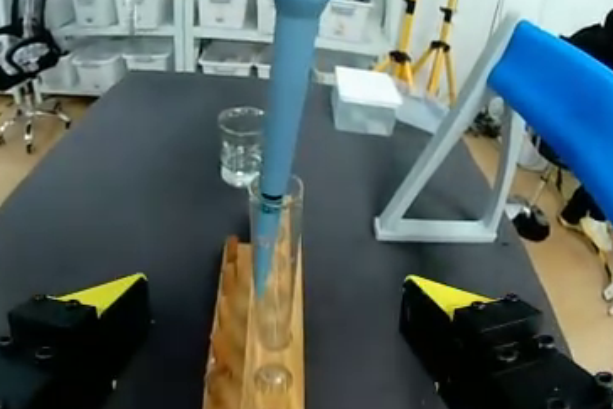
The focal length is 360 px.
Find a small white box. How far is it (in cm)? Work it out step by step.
Pixel: (366, 100)
Edges: (332, 98), (399, 106)
Apparent size = sqrt((399 - 332)^2 + (106 - 98)^2) = 67 px
Real size: about 11.0 cm
Distance from the camera = focal length * real size / apparent size = 360 * 11.0 / 67 = 59.1 cm
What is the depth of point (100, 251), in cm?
33.6
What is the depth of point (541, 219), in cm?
148.7
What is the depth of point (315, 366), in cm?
25.9
